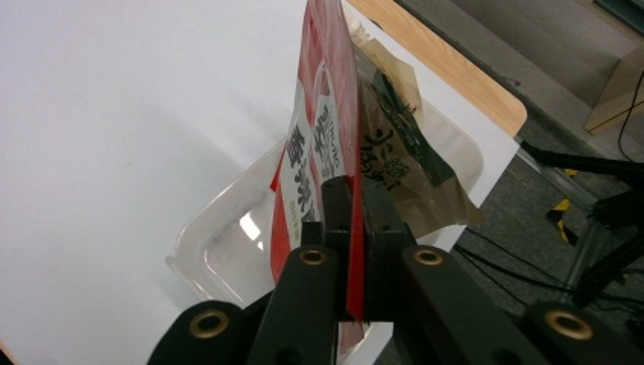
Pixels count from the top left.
closer to viewer the brown packet seen at (395,152) vs the point at (500,233):
the brown packet seen at (395,152)
direct distance the point at (468,158)–the point at (266,57):
251 mm
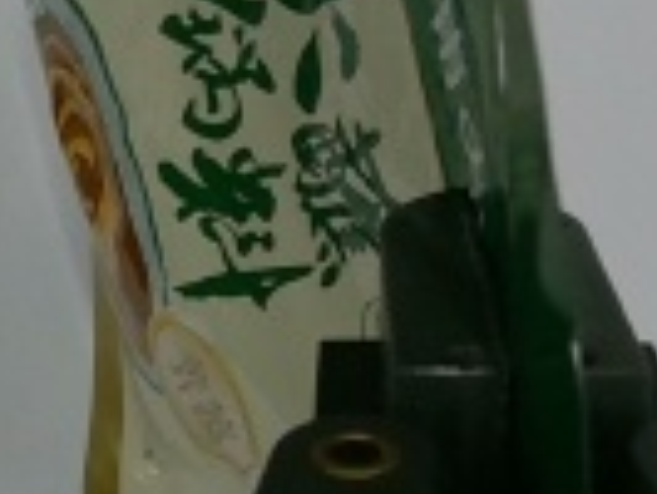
closer to viewer the point at (244,121) vs the point at (125,427):
the point at (244,121)
direct distance the point at (125,427)–the point at (244,121):
92 mm
